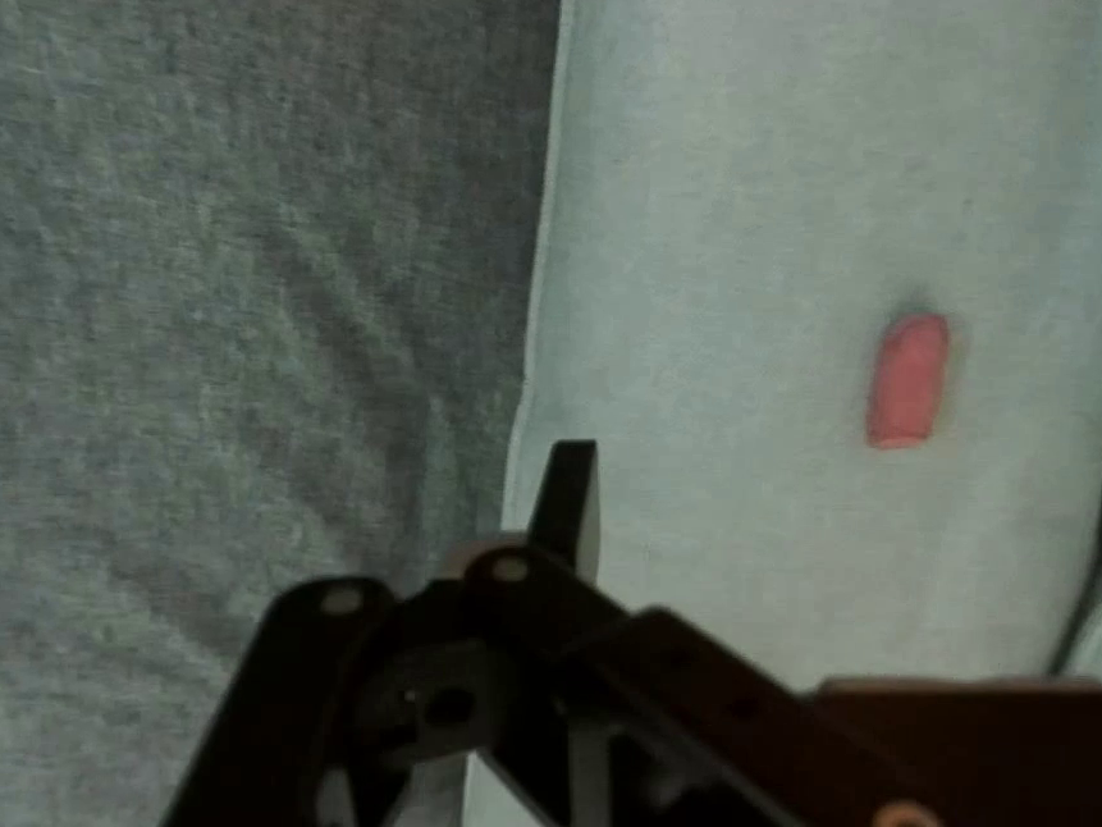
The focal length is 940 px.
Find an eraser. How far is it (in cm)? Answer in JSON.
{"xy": [909, 380], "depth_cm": 35.8}
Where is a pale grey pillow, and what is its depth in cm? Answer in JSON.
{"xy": [722, 187], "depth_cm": 33.2}
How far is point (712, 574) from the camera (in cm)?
40.3
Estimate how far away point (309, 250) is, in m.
0.526
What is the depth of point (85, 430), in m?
0.569
